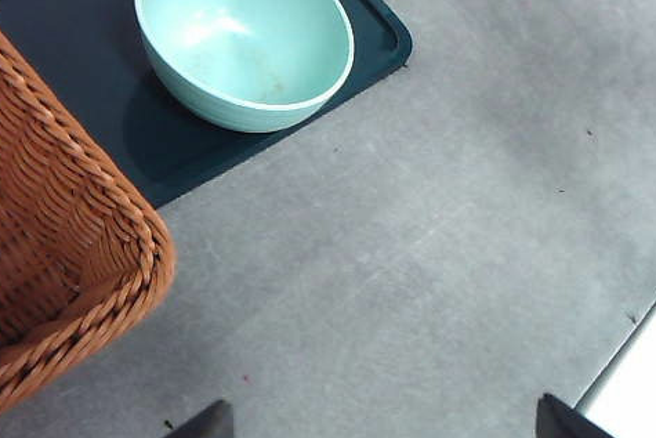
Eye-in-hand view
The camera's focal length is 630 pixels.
In the picture, is moving to the dark tray @ (65, 8) from the centre a move away from or towards the right edge?

Away from

If I pad the canvas so the dark tray @ (65, 8) ends up centred, which side needs the extra padding, right or left?

Left

